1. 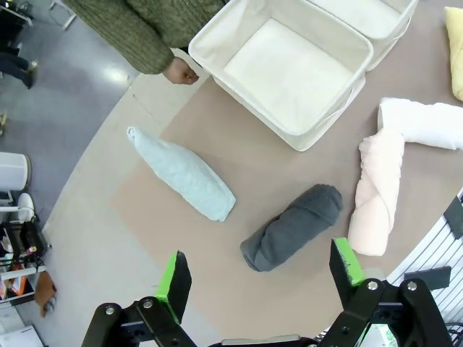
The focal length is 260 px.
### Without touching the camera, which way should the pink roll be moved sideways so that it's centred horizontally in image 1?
Left

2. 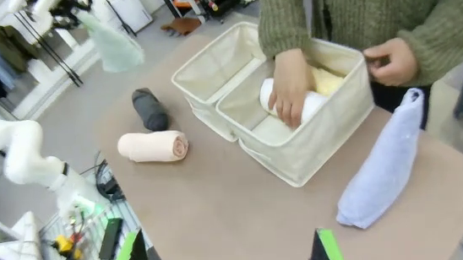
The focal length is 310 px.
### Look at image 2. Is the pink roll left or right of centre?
Left

